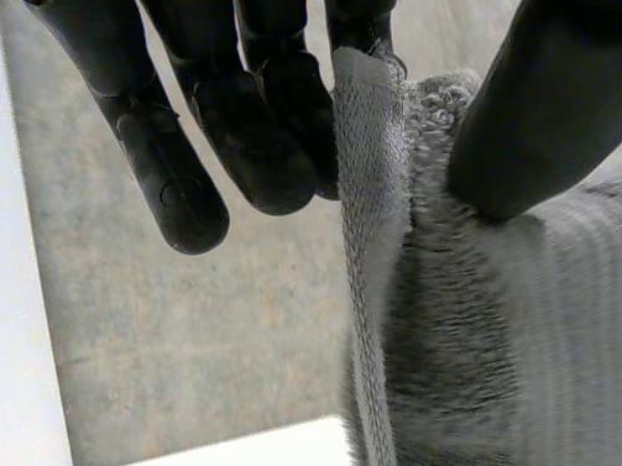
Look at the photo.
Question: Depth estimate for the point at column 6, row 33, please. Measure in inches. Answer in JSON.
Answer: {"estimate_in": 23.7}

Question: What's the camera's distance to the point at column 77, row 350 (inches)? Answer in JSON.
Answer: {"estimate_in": 23.5}

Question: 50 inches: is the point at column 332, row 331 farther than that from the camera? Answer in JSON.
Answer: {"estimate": false}

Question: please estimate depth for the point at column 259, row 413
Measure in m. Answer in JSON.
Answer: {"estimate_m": 0.626}

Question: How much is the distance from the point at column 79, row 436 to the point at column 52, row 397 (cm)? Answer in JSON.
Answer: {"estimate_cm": 6.5}

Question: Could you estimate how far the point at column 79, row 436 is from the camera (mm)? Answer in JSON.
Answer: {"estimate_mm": 589}

